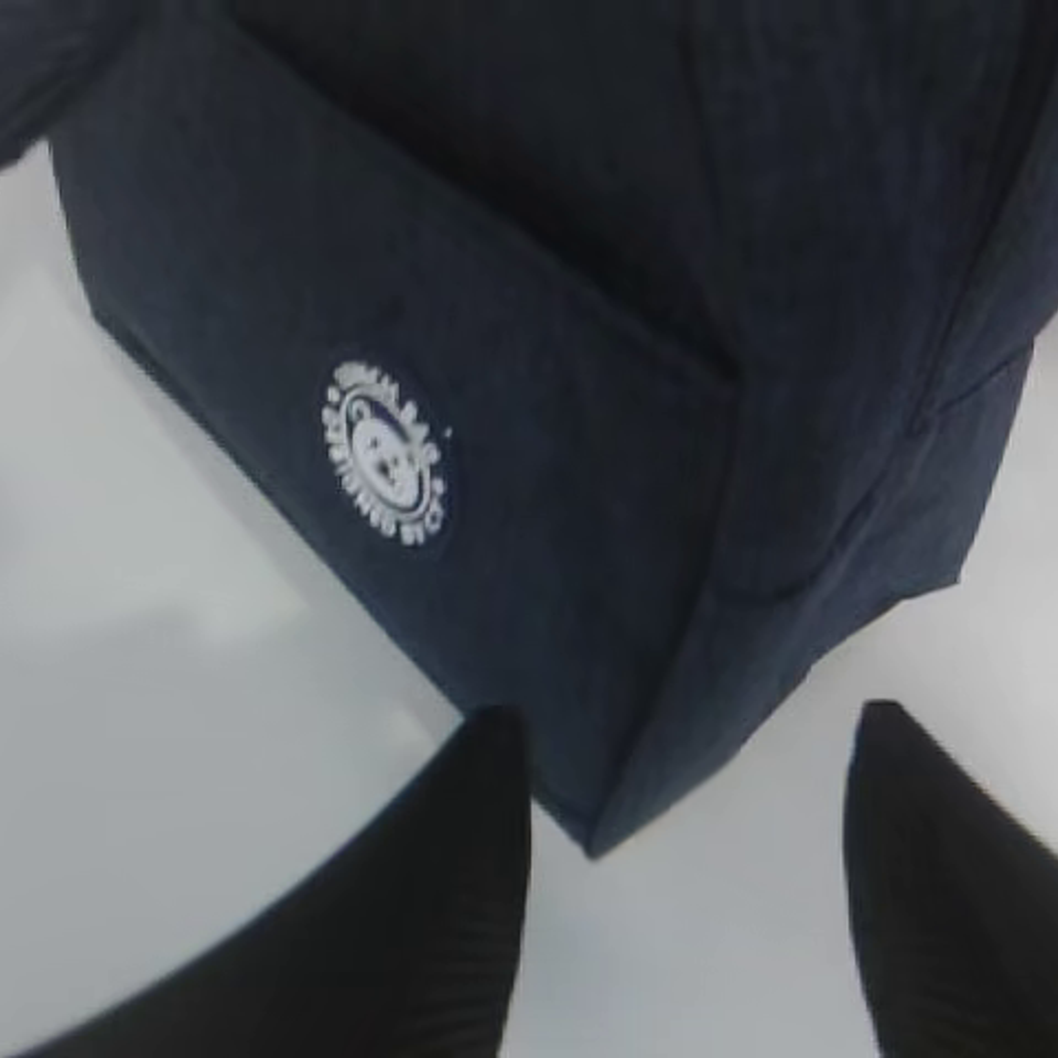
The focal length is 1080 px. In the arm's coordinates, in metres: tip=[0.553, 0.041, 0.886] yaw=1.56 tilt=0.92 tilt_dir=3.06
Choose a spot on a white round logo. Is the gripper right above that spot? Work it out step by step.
White round logo: at (384, 459)
Spot straight below the gripper: (625, 964)
Offset right in the image ~ -0.048 m
Offset up in the image ~ 0.063 m
Image right, in the arm's axes = (cos(yaw), sin(yaw)) = (cos(1.56), sin(1.56)) = (0.011, 1.000)
Image up, in the arm's axes = (-sin(yaw), cos(yaw)) = (-1.000, 0.011)
Move = offset right * image right + offset up * image up = -0.048 * (0.011, 1.000) + 0.063 * (-1.000, 0.011) = (-0.064, -0.047) m
Target = tip + move = (0.553, 0.041) + (-0.064, -0.047) = (0.489, -0.006) m
Length of the move = sqrt((-0.064)**2 + (-0.047)**2) = 0.079 m
Lined up (within 0.02 m)? 0.079 >= 0.02, so no
